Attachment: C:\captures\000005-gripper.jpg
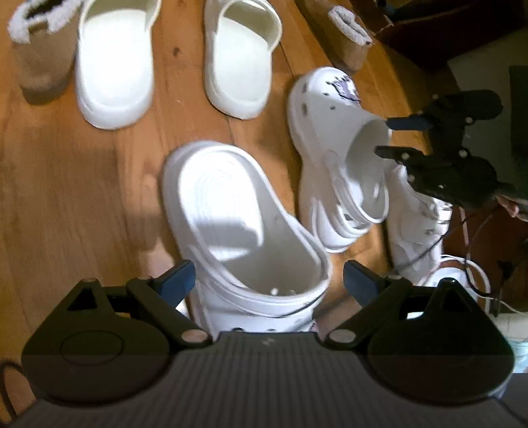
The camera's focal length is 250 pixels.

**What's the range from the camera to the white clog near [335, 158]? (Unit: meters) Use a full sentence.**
In this image, the depth of the white clog near [335, 158] is roughly 0.270 m.

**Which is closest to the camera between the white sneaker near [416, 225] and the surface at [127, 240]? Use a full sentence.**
Between the white sneaker near [416, 225] and the surface at [127, 240], the one that comes first in depth is the surface at [127, 240].

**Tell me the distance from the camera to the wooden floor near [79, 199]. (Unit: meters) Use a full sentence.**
Along the camera's viewing axis, the wooden floor near [79, 199] is 0.183 m out.

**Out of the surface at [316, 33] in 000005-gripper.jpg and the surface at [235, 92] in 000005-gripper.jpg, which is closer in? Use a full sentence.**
Checking the surface at [316, 33] in 000005-gripper.jpg against the surface at [235, 92] in 000005-gripper.jpg, the one with less depth is the surface at [235, 92] in 000005-gripper.jpg.

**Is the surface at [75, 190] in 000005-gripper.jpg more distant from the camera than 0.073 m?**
Yes

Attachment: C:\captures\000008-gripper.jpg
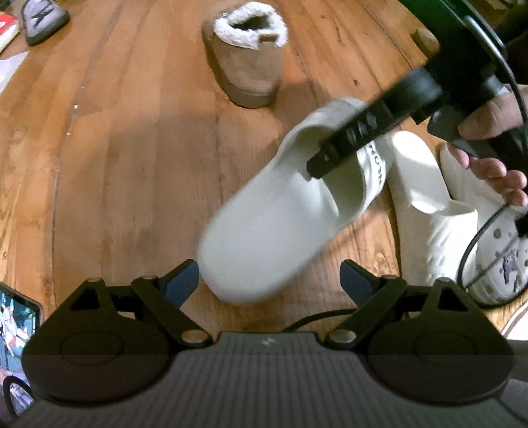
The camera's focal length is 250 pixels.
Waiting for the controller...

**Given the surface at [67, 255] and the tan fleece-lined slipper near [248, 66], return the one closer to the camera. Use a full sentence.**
Looking at the surface at [67, 255] and the tan fleece-lined slipper near [248, 66], what sits nearer the lens is the surface at [67, 255].

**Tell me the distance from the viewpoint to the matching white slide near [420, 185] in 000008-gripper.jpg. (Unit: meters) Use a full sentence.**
From where the picture was taken, the matching white slide near [420, 185] in 000008-gripper.jpg is about 0.272 m away.

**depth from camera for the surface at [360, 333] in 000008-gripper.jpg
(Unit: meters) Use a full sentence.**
The range from the camera to the surface at [360, 333] in 000008-gripper.jpg is 0.062 m.

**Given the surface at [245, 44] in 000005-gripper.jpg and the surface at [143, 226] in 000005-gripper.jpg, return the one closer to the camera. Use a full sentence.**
Comparing the surface at [245, 44] in 000005-gripper.jpg with the surface at [143, 226] in 000005-gripper.jpg, the nearer to the camera is the surface at [143, 226] in 000005-gripper.jpg.

